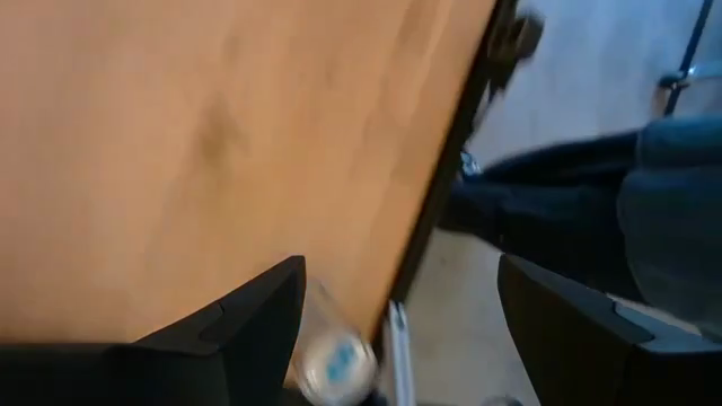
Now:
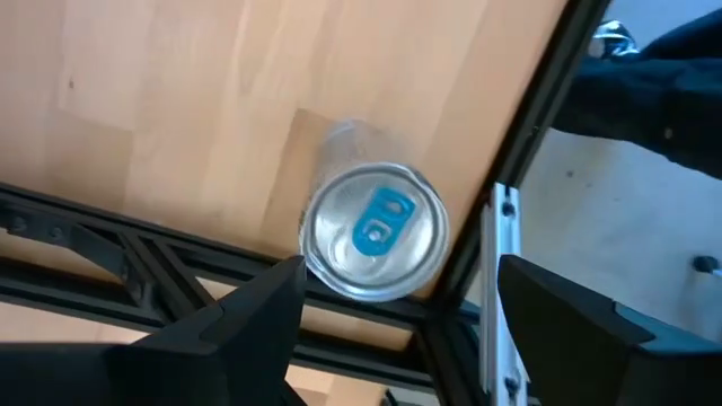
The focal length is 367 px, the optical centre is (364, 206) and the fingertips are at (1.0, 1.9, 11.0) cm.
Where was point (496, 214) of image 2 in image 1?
[392, 329]
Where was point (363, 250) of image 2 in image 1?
[330, 384]
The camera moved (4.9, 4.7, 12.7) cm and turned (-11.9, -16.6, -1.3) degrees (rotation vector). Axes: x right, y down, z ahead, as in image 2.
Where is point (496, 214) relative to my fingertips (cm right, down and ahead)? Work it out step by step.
Match in image 1: (392, 329)
Lens distortion: small
With the camera's turn undone = (392, 329) rotated by (11.9, 16.6, 1.3) degrees = (499, 255)
Shift in y = 255 − 214 = 41 px
Pixels from centre = 255 − 206 = 49 px
Depth = (focal length × move down − pixels from centre × move ahead) / shift = (367 × 4.7 − 49 × 12.7) / 41 = (1724.9 − 622.3) / 41 = 1102.6 / 41 = 26.9 cm
Right of the camera = (x − centre x) × depth / focal length = (496 − 364) × 26.9 / 367 = 9.7 cm
Down from the camera = (y − centre y) × depth / focal length = (214 − 206) × 26.9 / 367 = 0.6 cm
Offset = (right, down, depth) − fingertips = (9.7, 0.6, 26.9) − (1.0, 1.9, 11.0) = (8.7, -1.3, 15.9) cm
If I closed now, would that point be between the fingertips? no
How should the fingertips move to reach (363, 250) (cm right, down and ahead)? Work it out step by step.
Match in image 1: (330, 384)
Lens distortion: small
With the camera's turn undone = (330, 384) rotated by (11.9, 16.6, 1.3) degrees = (433, 299)
Shift in x = 433 − 363 = 70 px
Pixels from centre = 433 − 364 = 69 px
Depth = (focal length × move right − pixels from centre × move ahead) / shift = (367 × 4.9 − 69 × 12.7) / 70 = (1798.3 − 876.3) / 70 = 922 / 70 = 13.2 cm
Right of the camera = (x − centre x) × depth / focal length = (363 − 364) × 13.2 / 367 = 0.0 cm
Down from the camera = (y − centre y) × depth / focal length = (250 − 206) × 13.2 / 367 = 1.6 cm
Offset = (right, down, depth) − fingertips = (0.0, 1.6, 13.2) − (1.0, 1.9, 11.0) = (-1.0, -0.3, 2.2) cm
If I closed now, would that point be between the fingertips? no
